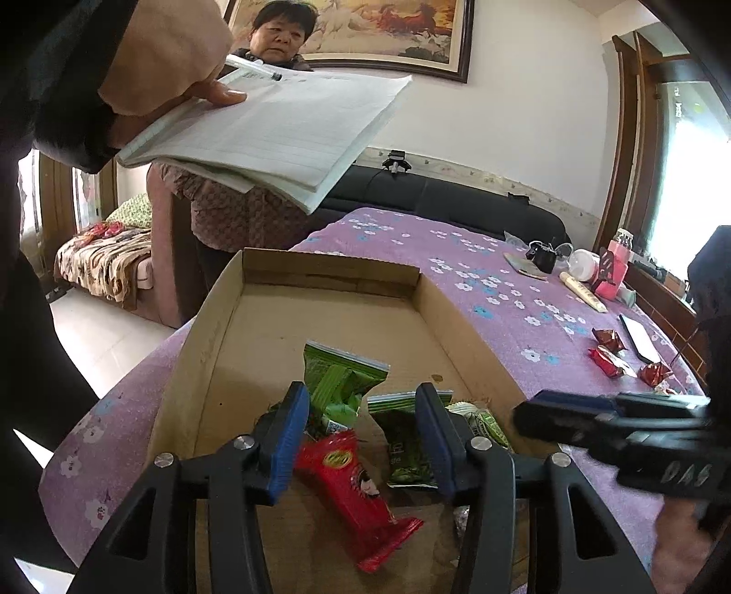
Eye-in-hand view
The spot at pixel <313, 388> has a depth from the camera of 14.4 centimetres.
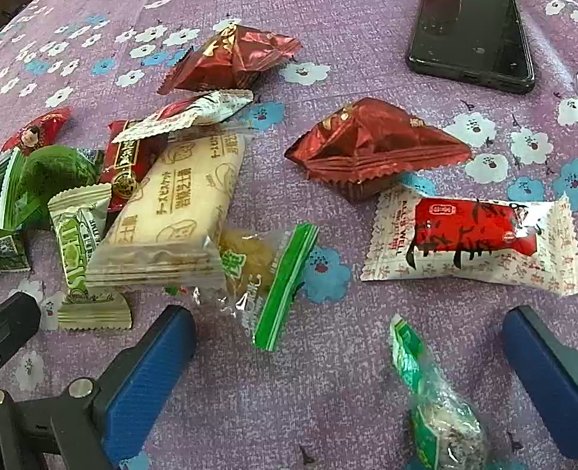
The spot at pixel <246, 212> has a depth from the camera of 14.3 centimetres.
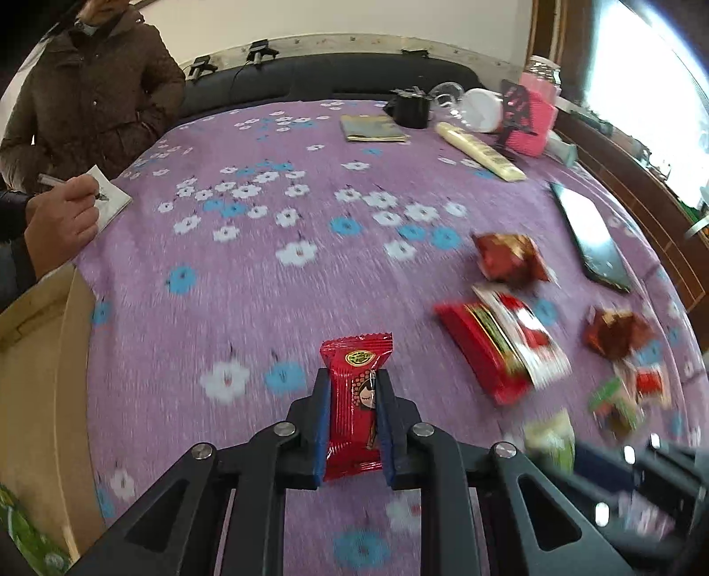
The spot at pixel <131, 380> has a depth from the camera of 12.0 centimetres.
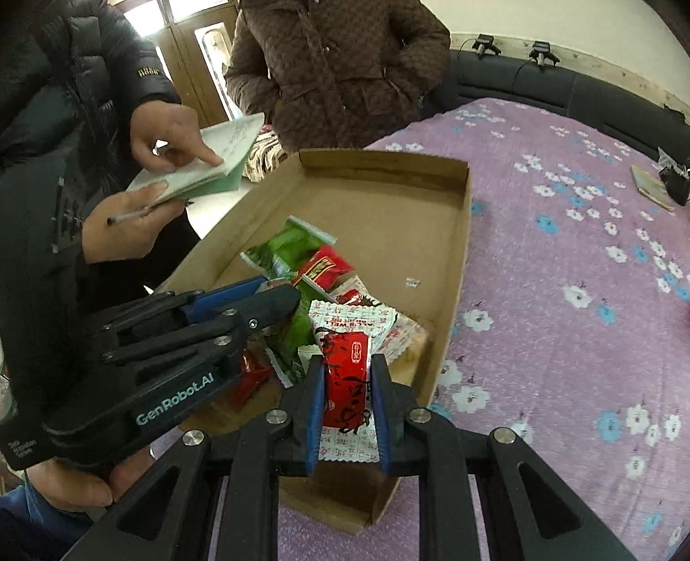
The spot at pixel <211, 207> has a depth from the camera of 216.5 centimetres.
